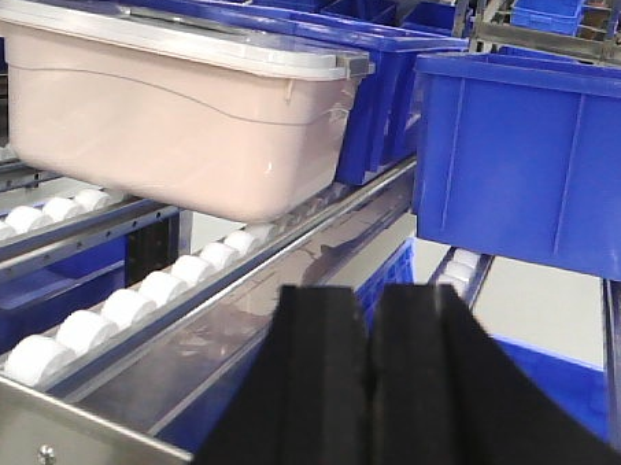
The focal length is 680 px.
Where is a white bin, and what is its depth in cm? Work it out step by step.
Position in the image: (177, 121)
Edge pixels: (8, 80), (342, 143)
Span in the image = √((342 − 8)² + (143 − 80)²) = 340 px
True span ≈ 30.1 cm
Distance from the camera = focal length × true span / span in the image = 680 × 30.1 / 340 = 60.2 cm
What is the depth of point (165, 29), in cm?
52.5
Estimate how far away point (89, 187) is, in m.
0.609
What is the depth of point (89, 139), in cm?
58.7
